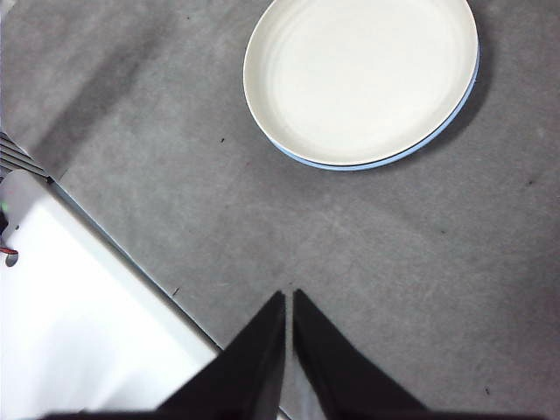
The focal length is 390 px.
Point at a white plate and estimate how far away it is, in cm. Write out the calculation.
Position in the image: (360, 80)
Opposite edges: (243, 85), (473, 85)
Apparent span = 473 - 243 = 230 px
Physical span: about 20.5 cm
Depth = focal length * physical span / apparent span = 390 * 20.5 / 230 = 34.8 cm
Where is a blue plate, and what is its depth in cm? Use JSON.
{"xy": [384, 162], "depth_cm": 32.4}
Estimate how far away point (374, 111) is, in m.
0.352
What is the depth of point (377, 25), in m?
0.377
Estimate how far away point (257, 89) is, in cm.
39.4
